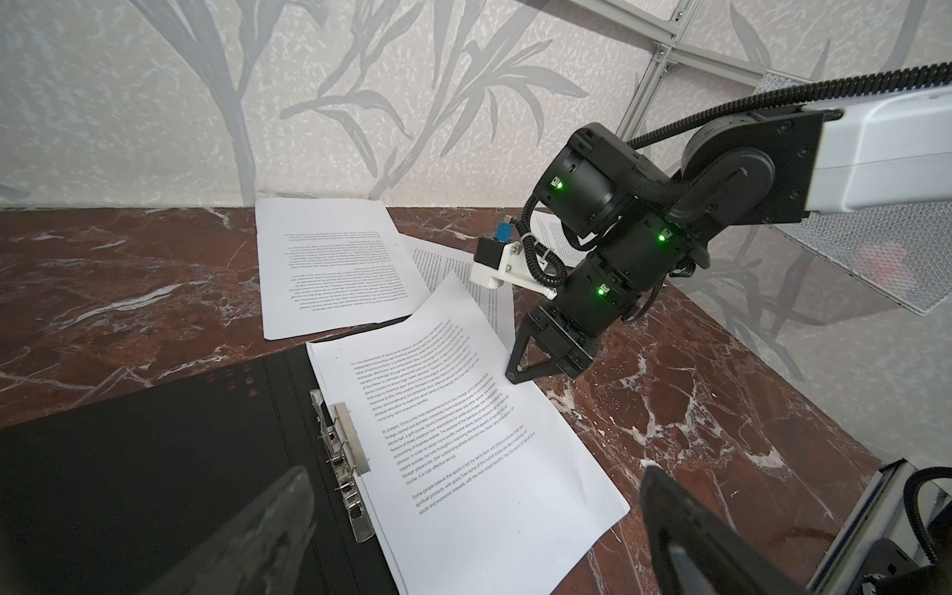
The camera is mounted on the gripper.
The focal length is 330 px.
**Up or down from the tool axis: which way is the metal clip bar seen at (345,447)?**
down

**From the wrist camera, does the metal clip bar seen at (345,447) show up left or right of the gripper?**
left

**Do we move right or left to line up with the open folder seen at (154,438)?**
left

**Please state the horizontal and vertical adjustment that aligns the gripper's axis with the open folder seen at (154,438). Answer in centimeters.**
left: 26.5 centimetres, down: 13.7 centimetres

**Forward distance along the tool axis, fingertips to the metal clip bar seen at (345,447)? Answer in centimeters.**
15.0 centimetres

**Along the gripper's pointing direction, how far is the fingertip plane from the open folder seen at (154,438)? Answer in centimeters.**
14.2 centimetres

